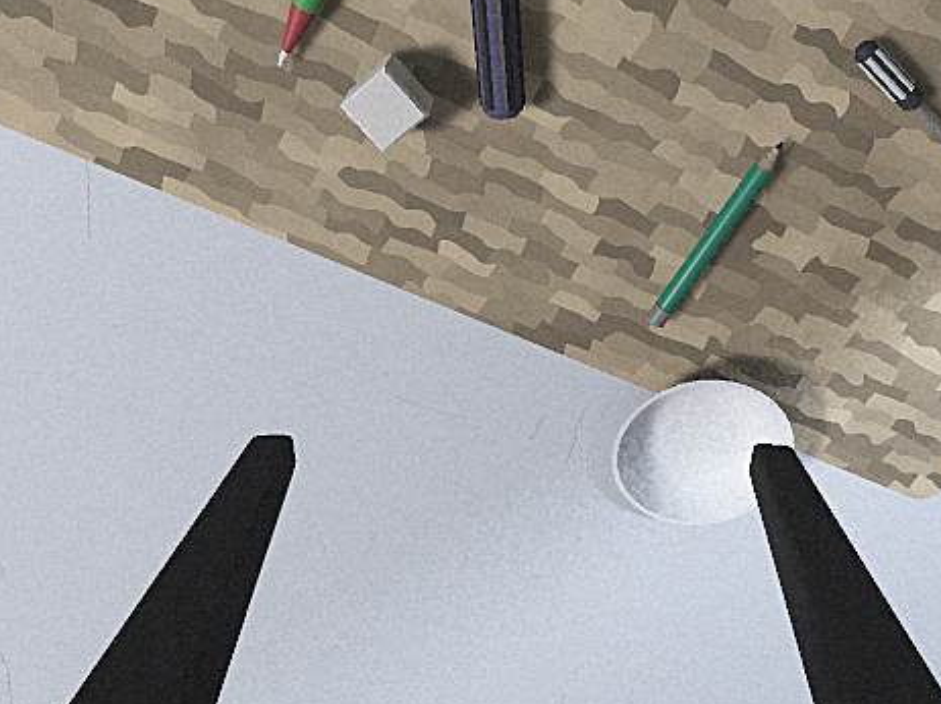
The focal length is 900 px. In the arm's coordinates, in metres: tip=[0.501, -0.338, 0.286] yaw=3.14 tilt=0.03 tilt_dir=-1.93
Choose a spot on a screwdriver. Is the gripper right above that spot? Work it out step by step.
Screwdriver: pixel (495, 21)
Going straight down, the gripper lands at: (525, 31)
Offset right in the image ≈ -0.014 m
Offset up in the image ≈ 0.008 m
Image right, in the arm's axes = (cos(yaw), sin(yaw)) = (cos(3.14), sin(3.14)) = (-1.000, 0.002)
Image up, in the arm's axes = (-sin(yaw), cos(yaw)) = (-0.002, -1.000)
Move = offset right × image right + offset up × image up = -0.014 × (-1.000, 0.002) + 0.008 × (-0.002, -1.000) = (0.014, -0.008) m
Goal = tip + move = (0.501, -0.338) + (0.014, -0.008) = (0.515, -0.346) m
Distance to move = √(0.014² + (-0.008)²) = 0.016 m
Lined up (within 0.02 m)? 0.016 < 0.02, so yes
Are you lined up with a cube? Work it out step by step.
Cube: pixel (388, 102)
Going straight down, the gripper lands at: (525, 31)
Offset right in the image ≈ -0.062 m
Offset up in the image ≈ -0.026 m
Image right, in the arm's axes = (cos(yaw), sin(yaw)) = (cos(3.14), sin(3.14)) = (-1.000, 0.002)
Image up, in the arm's axes = (-sin(yaw), cos(yaw)) = (-0.002, -1.000)
Move = offset right × image right + offset up × image up = -0.062 × (-1.000, 0.002) + (-0.026) × (-0.002, -1.000) = (0.062, 0.026) m
Goal = tip + move = (0.501, -0.338) + (0.062, 0.026) = (0.563, -0.312) m
Distance to move = √(0.062² + 0.026²) = 0.067 m
Lined up (within 0.02 m)? 0.067 ≥ 0.02, so no
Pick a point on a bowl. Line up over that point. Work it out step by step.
Bowl: pixel (695, 450)
Going straight down, the gripper lands at: (525, 31)
Offset right in the image ≈ 0.105 m
Offset up in the image ≈ -0.238 m
Image right, in the arm's axes = (cos(yaw), sin(yaw)) = (cos(3.14), sin(3.14)) = (-1.000, 0.002)
Image up, in the arm's axes = (-sin(yaw), cos(yaw)) = (-0.002, -1.000)
Move = offset right × image right + offset up × image up = 0.105 × (-1.000, 0.002) + (-0.238) × (-0.002, -1.000) = (-0.105, 0.238) m
Goal = tip + move = (0.501, -0.338) + (-0.105, 0.238) = (0.396, -0.100) m
Distance to move = √((-0.105)² + 0.238²) = 0.260 m
Lined up already (within 0.02 m)? 0.260 ≥ 0.02, so no
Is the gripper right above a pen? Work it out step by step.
Pen: pixel (713, 239)
Going straight down, the gripper lands at: (525, 31)
Offset right in the image ≈ 0.098 m
Offset up in the image ≈ -0.097 m
Image right, in the arm's axes = (cos(yaw), sin(yaw)) = (cos(3.14), sin(3.14)) = (-1.000, 0.002)
Image up, in the arm's axes = (-sin(yaw), cos(yaw)) = (-0.002, -1.000)
Move = offset right × image right + offset up × image up = 0.098 × (-1.000, 0.002) + (-0.097) × (-0.002, -1.000) = (-0.098, 0.097) m
Goal = tip + move = (0.501, -0.338) + (-0.098, 0.097) = (0.403, -0.241) m
Distance to move = √((-0.098)² + 0.097²) = 0.138 m
Lined up (within 0.02 m)? 0.138 ≥ 0.02, so no
